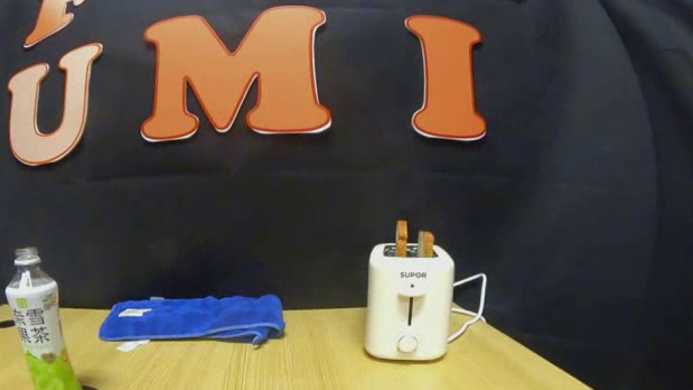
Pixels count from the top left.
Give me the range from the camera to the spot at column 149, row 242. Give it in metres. 0.647 m.
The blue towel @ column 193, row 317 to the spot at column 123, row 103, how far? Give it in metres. 0.521 m.
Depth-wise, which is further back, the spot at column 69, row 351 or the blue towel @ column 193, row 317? The blue towel @ column 193, row 317.
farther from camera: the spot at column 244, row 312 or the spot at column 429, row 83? The spot at column 429, row 83.
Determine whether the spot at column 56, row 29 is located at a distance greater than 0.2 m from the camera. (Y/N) Y.
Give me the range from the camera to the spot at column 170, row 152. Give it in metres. 0.641 m.
